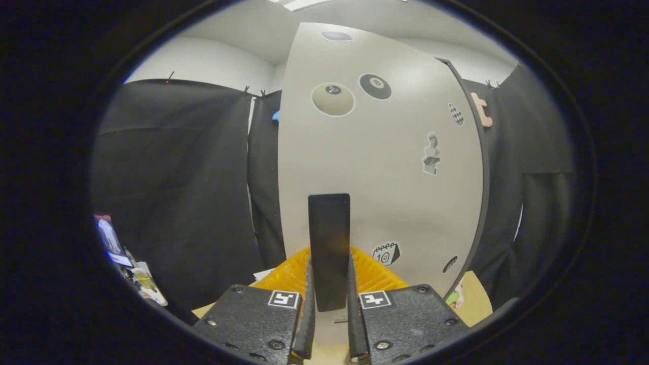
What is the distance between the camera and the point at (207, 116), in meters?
Approximately 0.736 m.

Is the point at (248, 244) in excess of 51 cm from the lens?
Yes.

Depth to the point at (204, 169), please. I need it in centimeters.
Approximately 77.9 cm.

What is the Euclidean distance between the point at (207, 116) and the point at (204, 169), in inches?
Approximately 15.7 in.

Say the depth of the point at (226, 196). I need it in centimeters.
Approximately 90.4 cm.

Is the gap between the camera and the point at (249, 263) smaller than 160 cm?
Yes.

